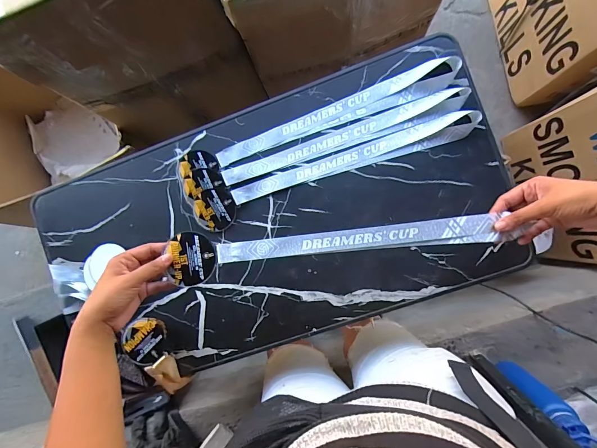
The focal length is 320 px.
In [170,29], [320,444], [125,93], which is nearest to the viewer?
[320,444]

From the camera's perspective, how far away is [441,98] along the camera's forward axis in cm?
50.5

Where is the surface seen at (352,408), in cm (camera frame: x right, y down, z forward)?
(6.4, 21.7, 37.9)

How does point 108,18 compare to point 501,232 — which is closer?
point 501,232

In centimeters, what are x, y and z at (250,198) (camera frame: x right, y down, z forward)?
(-8.0, -4.3, 54.5)

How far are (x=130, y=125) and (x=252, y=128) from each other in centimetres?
46.8

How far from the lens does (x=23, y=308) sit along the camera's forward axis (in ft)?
3.478

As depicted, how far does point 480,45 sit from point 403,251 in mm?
1103

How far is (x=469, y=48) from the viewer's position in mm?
1209

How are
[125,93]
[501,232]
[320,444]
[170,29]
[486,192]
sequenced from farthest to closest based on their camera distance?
[125,93]
[170,29]
[486,192]
[501,232]
[320,444]

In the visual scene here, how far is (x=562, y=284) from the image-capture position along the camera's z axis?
929 millimetres

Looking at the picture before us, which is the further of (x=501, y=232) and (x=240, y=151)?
(x=240, y=151)

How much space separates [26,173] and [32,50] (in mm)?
783

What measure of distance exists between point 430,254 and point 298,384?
1.039ft

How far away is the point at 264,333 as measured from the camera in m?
0.550

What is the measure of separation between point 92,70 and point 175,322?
1.646 ft

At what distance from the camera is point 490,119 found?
1.231 m

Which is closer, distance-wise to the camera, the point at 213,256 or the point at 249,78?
the point at 213,256

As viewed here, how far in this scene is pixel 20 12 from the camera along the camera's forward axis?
18.96 inches

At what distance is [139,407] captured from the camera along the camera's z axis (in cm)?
93.7

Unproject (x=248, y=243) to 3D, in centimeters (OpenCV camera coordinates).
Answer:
(-6.7, 2.6, 43.6)

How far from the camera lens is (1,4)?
47.6cm

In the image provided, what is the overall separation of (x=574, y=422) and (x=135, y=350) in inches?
32.49
